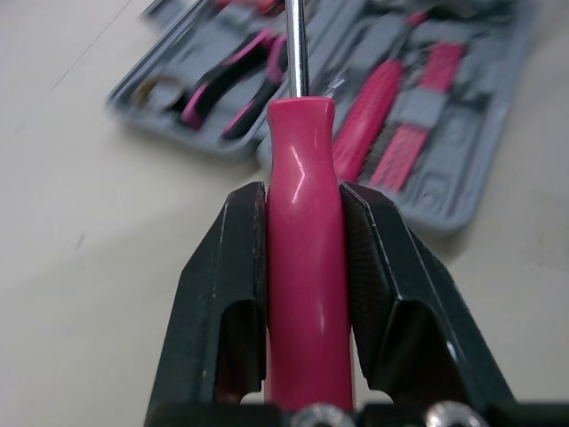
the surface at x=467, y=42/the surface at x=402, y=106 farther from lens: The surface at x=467, y=42
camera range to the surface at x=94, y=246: 20.3 cm
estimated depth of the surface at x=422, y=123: 19.7 cm
